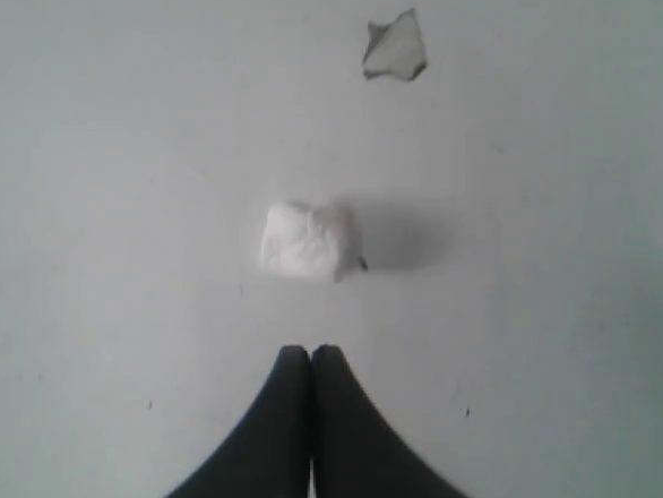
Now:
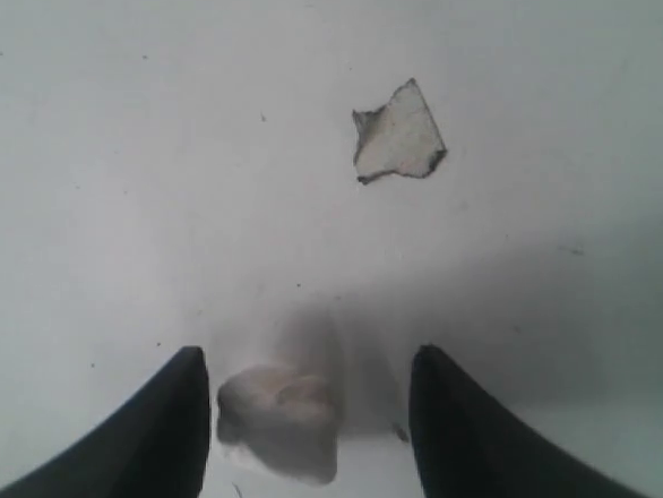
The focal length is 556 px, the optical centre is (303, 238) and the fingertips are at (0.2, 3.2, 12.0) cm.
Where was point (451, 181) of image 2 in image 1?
[427, 86]
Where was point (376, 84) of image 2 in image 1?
[386, 6]
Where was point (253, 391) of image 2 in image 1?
[294, 211]
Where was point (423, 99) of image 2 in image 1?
[417, 24]
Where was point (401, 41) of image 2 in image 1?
out of view
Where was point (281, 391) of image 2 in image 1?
[314, 212]
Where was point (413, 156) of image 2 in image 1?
[404, 64]
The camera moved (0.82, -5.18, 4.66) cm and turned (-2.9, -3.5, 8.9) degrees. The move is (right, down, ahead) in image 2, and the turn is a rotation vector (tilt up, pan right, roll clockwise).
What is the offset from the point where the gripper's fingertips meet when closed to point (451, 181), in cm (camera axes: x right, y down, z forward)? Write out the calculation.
Match in image 1: (427, 86)
Lens distortion: small
Corrected for the turn = (427, 86) rotated by (2.9, 3.5, -8.9) degrees = (437, 32)
Disparity in y = 32 - 181 = -149 px
Pixels from centre = 32 - 238 = -206 px
Depth = (focal length × move down - pixels from centre × move ahead) / disparity = (556 × (-5.18) - (-206) × 4.66) / (-149) = (-2880.08 - (-959.96)) / (-149) = -1920.12 / (-149) = 12.9 cm
Right of the camera = (x - centre x) × depth / focal length = (451 - 303) × 12.9 / 556 = 3.4 cm
Down from the camera = (y - centre y) × depth / focal length = (181 - 238) × 12.9 / 556 = -1.3 cm
From the fingertips = (right, down, depth) - fingertips = (3.4, -1.3, 12.9) - (0.2, 3.2, 12.0) = (3.2, -4.5, 0.9) cm
Would the fingertips close on that exact spot? no
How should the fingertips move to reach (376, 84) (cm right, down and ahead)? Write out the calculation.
Match in image 1: (386, 6)
Lens distortion: small
Corrected for the turn = (386, 6) rotated by (2.9, 3.5, -8.9) degrees = (383, -43)
Disparity in y = -43 - 84 = -127 px
Pixels from centre = -43 - 238 = -281 px
Depth = (focal length × move down - pixels from centre × move ahead) / disparity = (556 × (-5.18) - (-281) × 4.66) / (-127) = (-2880.08 - (-1309.46)) / (-127) = -1570.62 / (-127) = 12.4 cm
Right of the camera = (x - centre x) × depth / focal length = (376 - 303) × 12.4 / 556 = 1.6 cm
Down from the camera = (y - centre y) × depth / focal length = (84 - 238) × 12.4 / 556 = -3.4 cm
From the fingertips = (right, down, depth) - fingertips = (1.6, -3.4, 12.4) - (0.2, 3.2, 12.0) = (1.4, -6.6, 0.4) cm
Would the fingertips close on that exact spot? no
